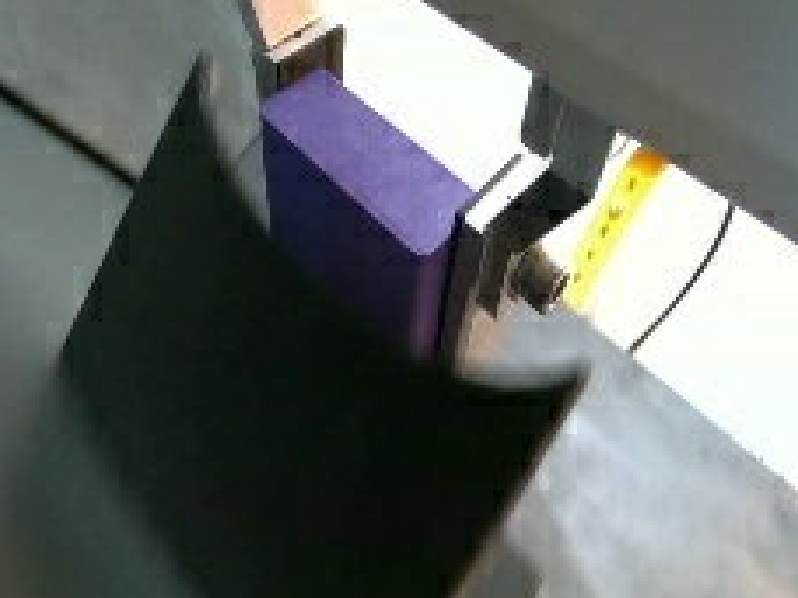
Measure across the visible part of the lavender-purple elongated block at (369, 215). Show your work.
True size ≈ 5.0 cm
Edges: (264, 130), (443, 275)
Size in the image = √((443 - 264)² + (275 - 130)²) = 230 px
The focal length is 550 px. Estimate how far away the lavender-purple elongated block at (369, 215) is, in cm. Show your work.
Distance = focal length × true size / size in the image = 550 × 5.0 / 230 = 12.0 cm
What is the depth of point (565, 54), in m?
0.067
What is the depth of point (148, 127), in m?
0.437
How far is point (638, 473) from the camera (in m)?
0.350
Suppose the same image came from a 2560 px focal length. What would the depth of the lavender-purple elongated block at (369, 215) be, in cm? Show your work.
Distance = focal length × true size / size in the image = 2560 × 5.0 / 230 = 55.7 cm
